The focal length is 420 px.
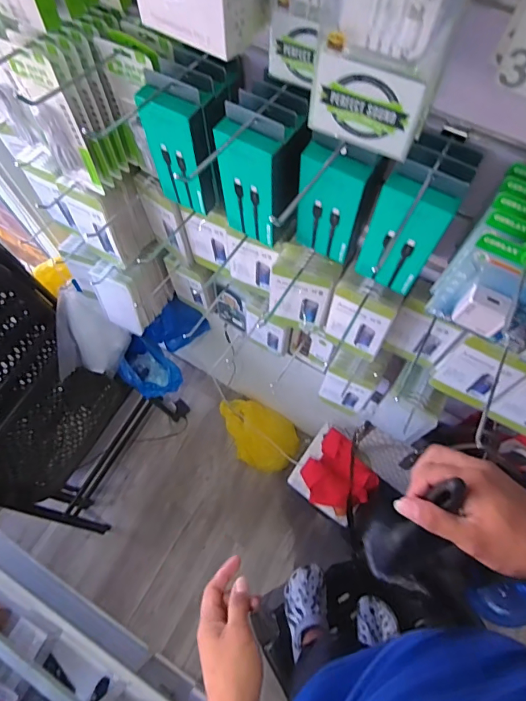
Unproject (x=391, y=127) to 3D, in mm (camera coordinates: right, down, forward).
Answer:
(92, -160, 287)

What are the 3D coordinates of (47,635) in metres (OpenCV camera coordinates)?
(-0.578, 0.760, 1.244)

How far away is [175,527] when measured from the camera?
1729 millimetres

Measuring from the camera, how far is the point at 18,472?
1.25m

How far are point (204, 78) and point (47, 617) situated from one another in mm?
1538

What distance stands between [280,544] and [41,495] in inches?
34.05

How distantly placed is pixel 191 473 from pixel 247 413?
1.136ft

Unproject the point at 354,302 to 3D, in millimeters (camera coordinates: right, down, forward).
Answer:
(129, -69, 587)

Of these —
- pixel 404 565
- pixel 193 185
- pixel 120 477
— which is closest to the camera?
pixel 193 185

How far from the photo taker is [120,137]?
580 mm

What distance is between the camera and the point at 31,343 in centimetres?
123.5

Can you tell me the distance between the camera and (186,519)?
174.2 centimetres

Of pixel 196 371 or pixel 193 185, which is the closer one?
pixel 193 185

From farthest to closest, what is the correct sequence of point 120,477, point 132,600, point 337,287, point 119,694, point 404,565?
point 120,477, point 132,600, point 119,694, point 404,565, point 337,287

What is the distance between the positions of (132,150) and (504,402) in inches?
25.89

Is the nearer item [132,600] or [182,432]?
[132,600]

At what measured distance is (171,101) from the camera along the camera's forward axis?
42.1cm

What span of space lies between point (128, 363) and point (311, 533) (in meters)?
1.00

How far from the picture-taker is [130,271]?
81.7 centimetres

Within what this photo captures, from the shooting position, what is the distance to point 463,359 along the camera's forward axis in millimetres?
599

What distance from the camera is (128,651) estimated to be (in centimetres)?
147.5

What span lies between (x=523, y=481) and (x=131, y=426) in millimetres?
1267
